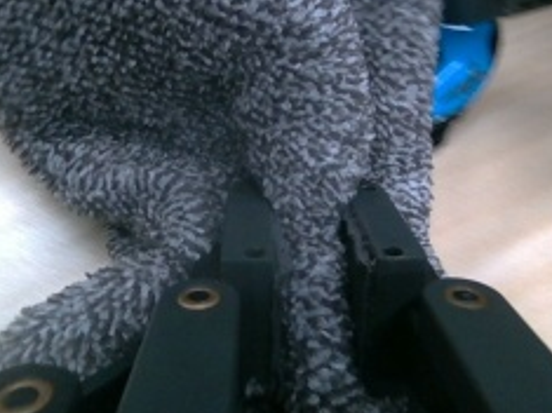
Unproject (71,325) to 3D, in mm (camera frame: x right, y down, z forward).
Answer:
(-32, 19, 80)

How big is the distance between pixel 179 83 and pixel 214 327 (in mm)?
41

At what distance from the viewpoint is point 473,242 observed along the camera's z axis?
14.4 cm

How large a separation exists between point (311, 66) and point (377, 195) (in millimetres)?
25

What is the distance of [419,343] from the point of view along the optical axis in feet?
0.240

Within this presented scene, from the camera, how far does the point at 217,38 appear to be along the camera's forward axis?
0.077 m

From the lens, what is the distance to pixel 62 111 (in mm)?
84

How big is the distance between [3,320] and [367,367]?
2.94 inches

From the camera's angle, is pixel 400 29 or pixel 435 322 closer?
pixel 435 322

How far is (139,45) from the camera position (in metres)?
0.077

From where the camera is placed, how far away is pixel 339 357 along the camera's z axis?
0.257 ft

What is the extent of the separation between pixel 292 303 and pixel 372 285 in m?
0.015

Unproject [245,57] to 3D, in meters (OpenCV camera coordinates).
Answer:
(-0.005, -0.024, 0.080)

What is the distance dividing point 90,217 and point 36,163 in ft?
0.047

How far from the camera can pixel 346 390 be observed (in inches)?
3.03

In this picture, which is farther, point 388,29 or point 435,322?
point 388,29

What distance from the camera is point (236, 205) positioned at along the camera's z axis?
8.5 cm

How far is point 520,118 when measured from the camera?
0.532 feet

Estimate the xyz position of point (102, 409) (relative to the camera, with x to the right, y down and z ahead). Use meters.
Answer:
(-0.022, 0.025, 0.063)

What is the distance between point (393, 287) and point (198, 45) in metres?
0.046
